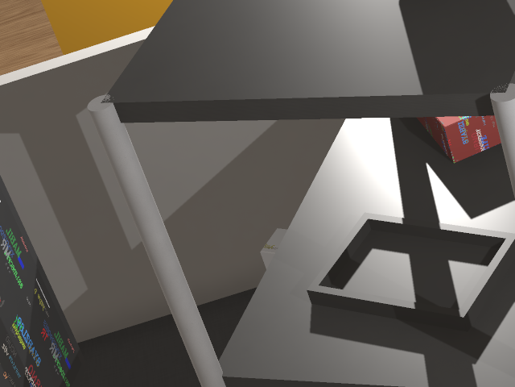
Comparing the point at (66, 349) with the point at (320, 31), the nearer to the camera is the point at (320, 31).
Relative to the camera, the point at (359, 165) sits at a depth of 149 cm.
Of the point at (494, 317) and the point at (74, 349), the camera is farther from the point at (74, 349).
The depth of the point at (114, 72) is 169 cm.
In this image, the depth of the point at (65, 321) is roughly 166 cm.
